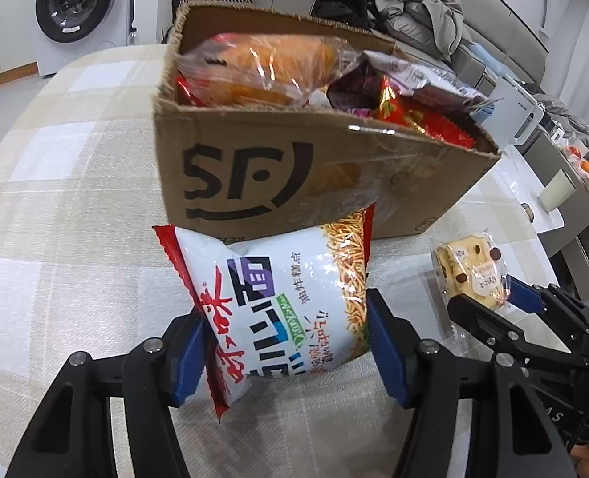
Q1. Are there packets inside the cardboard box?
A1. Yes, there are several.

Q2. what's the real distance the brown cardboard box seen at (299, 173) to the red-and-white noodle snack bag seen at (282, 298)
In inches, please.
A2. 2.8 inches.

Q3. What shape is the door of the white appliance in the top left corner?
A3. Round

Q4. What's the range from the camera to the brown cardboard box seen at (299, 173)? In inches, please.
A4. 5.7 inches.

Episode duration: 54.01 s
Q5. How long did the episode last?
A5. The episode lasted 54.01 s.

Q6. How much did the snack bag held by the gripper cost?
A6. Can't tell from the photo

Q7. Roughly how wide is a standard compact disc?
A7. A standard compact disc is about 12 centimetres across.

Q8. Find the depth of the red-and-white noodle snack bag seen at (282, 298). In inches, please.
A8. 4.1 inches.

